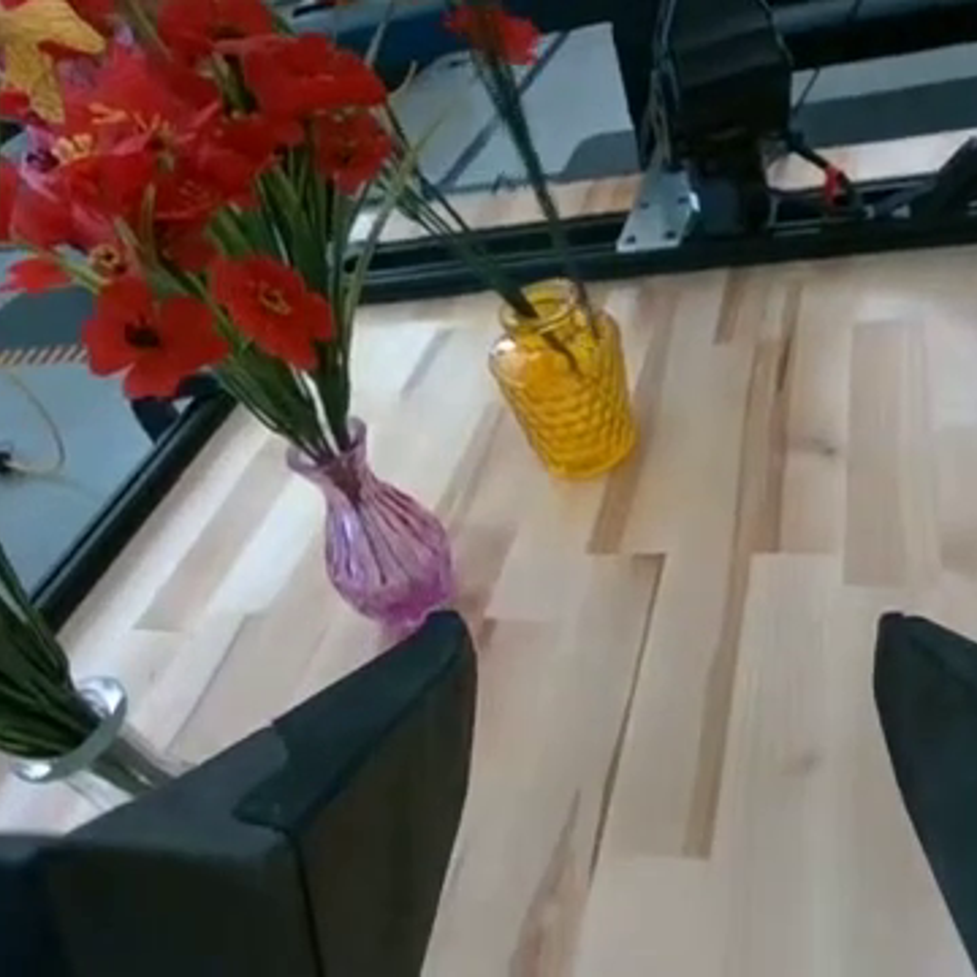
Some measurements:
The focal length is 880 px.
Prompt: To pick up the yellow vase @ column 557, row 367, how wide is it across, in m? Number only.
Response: 0.070

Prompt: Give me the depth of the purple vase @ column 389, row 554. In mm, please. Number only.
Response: 417

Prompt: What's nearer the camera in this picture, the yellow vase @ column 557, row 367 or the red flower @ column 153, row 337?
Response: red flower

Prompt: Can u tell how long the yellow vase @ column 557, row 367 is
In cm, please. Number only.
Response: 10.8

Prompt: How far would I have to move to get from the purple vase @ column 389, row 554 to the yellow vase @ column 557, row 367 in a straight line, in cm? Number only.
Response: 13.2

